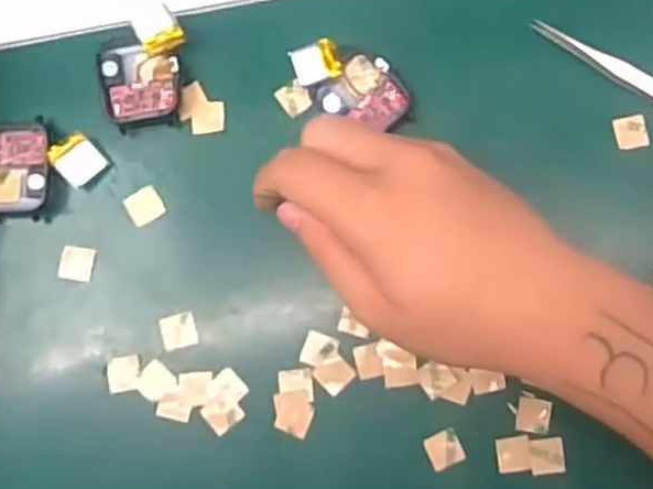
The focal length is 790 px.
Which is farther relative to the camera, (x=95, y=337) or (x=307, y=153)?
(x=95, y=337)

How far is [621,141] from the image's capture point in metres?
0.364

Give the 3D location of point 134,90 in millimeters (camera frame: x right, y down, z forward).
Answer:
(-88, -73, 391)

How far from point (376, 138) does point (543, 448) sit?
6.54 inches

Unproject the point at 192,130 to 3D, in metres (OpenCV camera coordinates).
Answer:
(-0.063, -0.055, 0.394)

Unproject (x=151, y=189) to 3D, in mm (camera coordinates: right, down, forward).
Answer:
(-81, -26, 395)

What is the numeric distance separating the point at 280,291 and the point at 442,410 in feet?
0.309

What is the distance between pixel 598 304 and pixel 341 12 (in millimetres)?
193

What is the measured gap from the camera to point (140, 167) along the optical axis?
0.396 meters

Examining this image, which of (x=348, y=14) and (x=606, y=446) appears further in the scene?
(x=348, y=14)

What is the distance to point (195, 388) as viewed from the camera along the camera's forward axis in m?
0.385

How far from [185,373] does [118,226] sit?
3.04 inches

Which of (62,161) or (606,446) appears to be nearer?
(606,446)

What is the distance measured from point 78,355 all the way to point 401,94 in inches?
7.69

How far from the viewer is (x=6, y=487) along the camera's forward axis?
0.408 metres

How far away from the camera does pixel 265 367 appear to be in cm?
38.1

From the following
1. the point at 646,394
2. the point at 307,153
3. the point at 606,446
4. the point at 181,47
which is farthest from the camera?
the point at 181,47

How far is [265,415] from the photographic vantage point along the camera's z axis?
1.242ft

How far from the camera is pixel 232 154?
1.281 ft

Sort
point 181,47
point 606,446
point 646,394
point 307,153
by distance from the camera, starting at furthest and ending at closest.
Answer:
point 181,47 > point 606,446 > point 307,153 > point 646,394

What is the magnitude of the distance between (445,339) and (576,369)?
51mm

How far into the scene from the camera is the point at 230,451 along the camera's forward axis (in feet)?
1.244

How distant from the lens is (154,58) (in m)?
0.391
